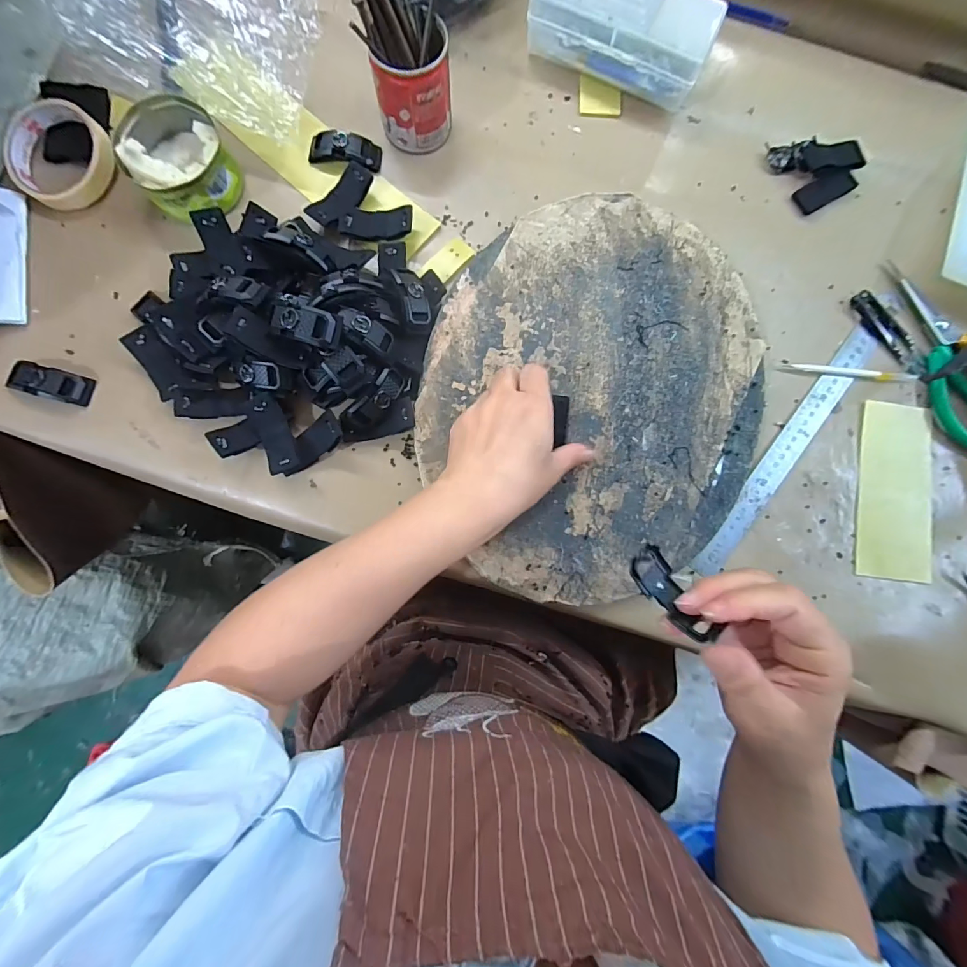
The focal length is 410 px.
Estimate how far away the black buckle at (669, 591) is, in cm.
23.0
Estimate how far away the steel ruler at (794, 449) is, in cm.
36.2
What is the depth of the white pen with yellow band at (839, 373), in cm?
37.0
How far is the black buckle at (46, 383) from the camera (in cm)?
34.1
